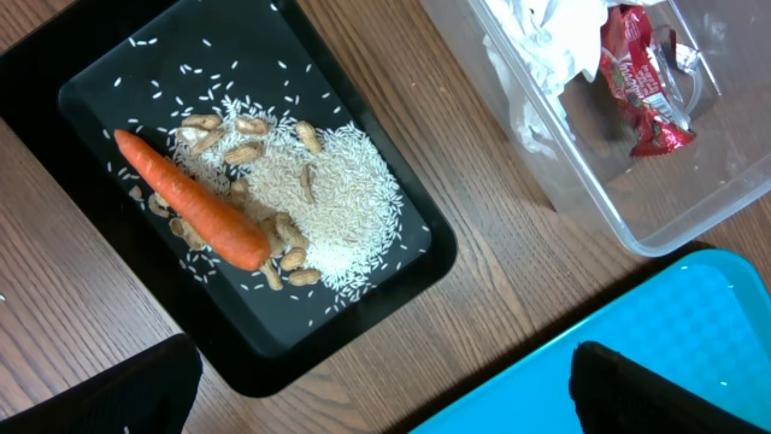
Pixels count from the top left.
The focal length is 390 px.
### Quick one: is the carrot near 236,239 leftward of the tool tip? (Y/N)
Y

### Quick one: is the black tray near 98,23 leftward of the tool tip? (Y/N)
Y

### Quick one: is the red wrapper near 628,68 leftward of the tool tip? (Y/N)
N

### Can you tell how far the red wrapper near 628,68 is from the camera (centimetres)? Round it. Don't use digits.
Twenty-five centimetres

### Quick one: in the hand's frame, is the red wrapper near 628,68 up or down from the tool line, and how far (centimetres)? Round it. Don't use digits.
Up: five centimetres

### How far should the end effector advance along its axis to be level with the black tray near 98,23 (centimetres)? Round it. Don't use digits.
Twenty-one centimetres

